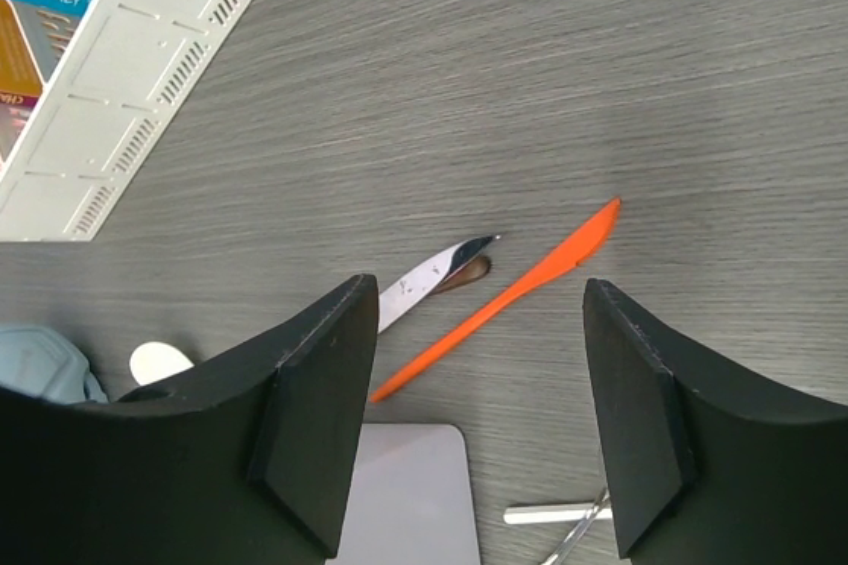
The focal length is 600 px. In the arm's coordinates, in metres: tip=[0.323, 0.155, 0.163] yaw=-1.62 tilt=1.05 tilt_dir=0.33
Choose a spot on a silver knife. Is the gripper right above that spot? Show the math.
Silver knife: at (420, 281)
Where the gripper would land: (652, 276)
Gap right in the picture ~ -0.123 m
Gap up in the picture ~ -0.006 m
Picture right, in the arm's axes = (cos(yaw), sin(yaw)) = (cos(-1.62), sin(-1.62)) = (-0.049, -0.999)
Picture up, in the arm's axes = (-sin(yaw), cos(yaw)) = (0.999, -0.049)
Move = gap right * picture right + gap up * picture up = -0.123 * (-0.049, -0.999) + (-0.006) * (0.999, -0.049) = (0.000, 0.123) m
Goal = tip + move = (0.323, 0.155) + (0.000, 0.123) = (0.323, 0.278) m
Distance to move = sqrt(0.000**2 + 0.123**2) = 0.123 m
Lined up (within 0.02 m)? 0.123 >= 0.02, so no
